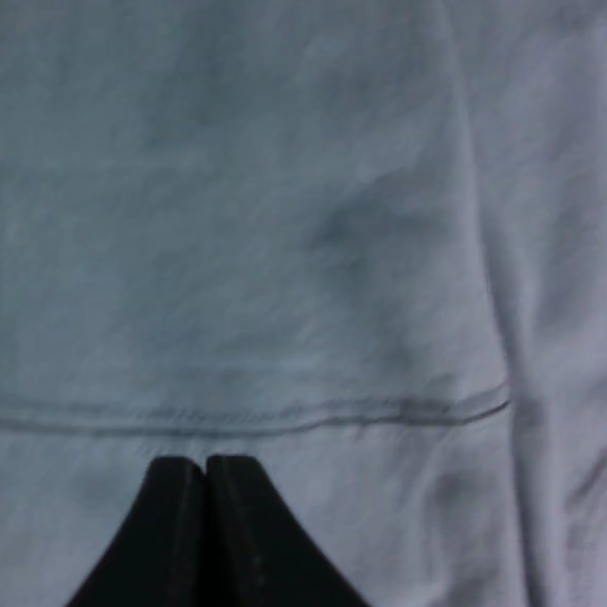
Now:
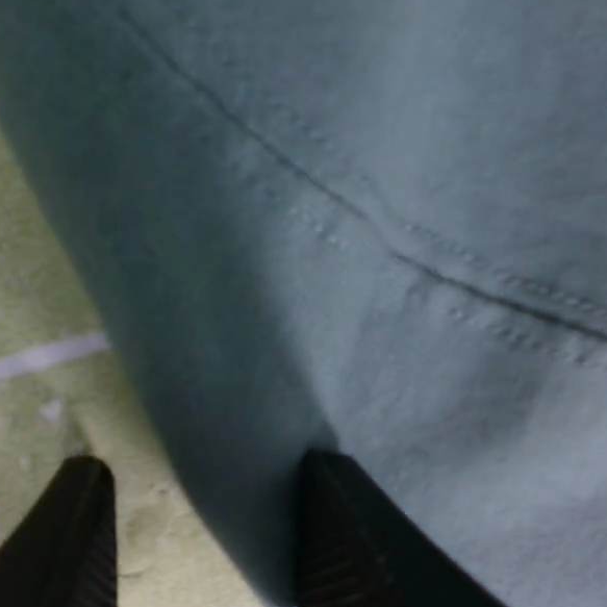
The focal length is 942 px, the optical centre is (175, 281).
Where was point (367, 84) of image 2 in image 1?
out of view
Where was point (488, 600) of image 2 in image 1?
on the gripper
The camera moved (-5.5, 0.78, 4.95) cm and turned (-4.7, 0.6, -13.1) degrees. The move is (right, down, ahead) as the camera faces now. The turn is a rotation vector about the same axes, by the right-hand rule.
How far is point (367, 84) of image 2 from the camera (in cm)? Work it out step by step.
Same point in image 1: out of view, so can't triangulate
Depth by eye ≈ 10.7 cm
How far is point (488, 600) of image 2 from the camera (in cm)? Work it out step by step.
Same point in image 1: it moves with the camera, so can't triangulate
Depth by eye ≈ 8.2 cm
